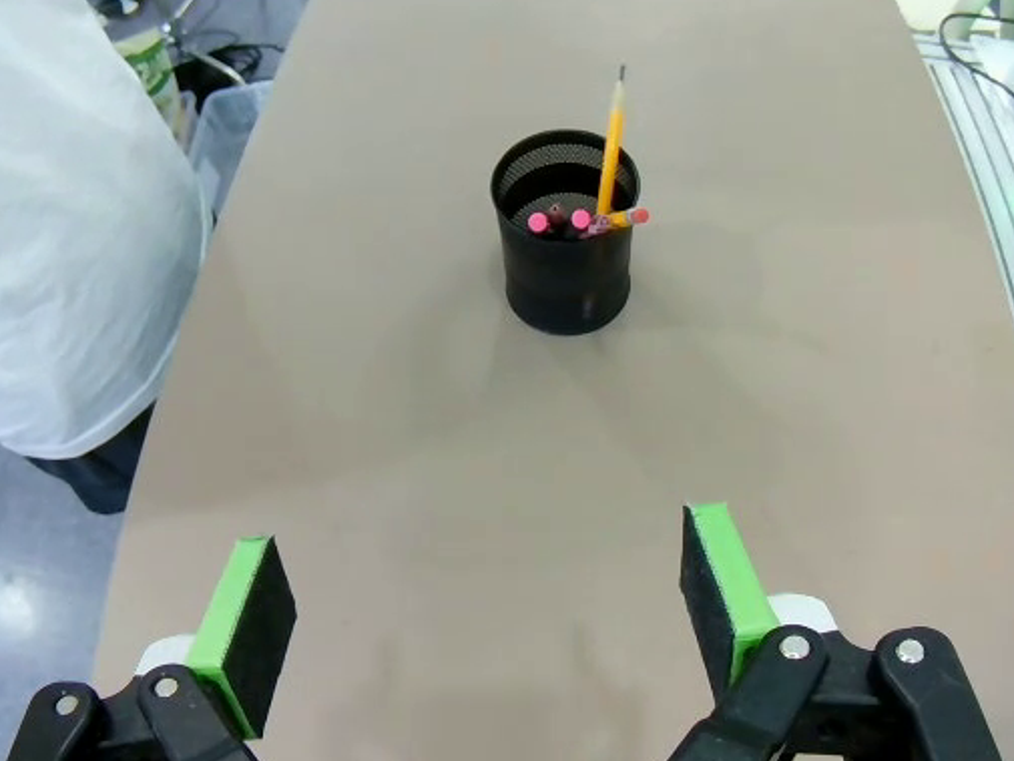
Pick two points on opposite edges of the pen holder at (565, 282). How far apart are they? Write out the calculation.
Physical span ≈ 12.5 cm
Edge pixels: (549, 131), (579, 333)
Span in the image = √((579 − 549)² + (333 − 131)²) = 204 px
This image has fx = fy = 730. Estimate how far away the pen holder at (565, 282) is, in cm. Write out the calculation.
Distance = focal length × physical span ÷ span in the image = 730 × 12.5 ÷ 204 = 44.7 cm
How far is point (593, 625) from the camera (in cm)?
37.1
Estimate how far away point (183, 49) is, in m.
2.074
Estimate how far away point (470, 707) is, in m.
0.357
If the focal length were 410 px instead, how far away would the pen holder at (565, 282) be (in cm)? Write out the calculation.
Distance = focal length × physical span ÷ span in the image = 410 × 12.5 ÷ 204 = 25.1 cm
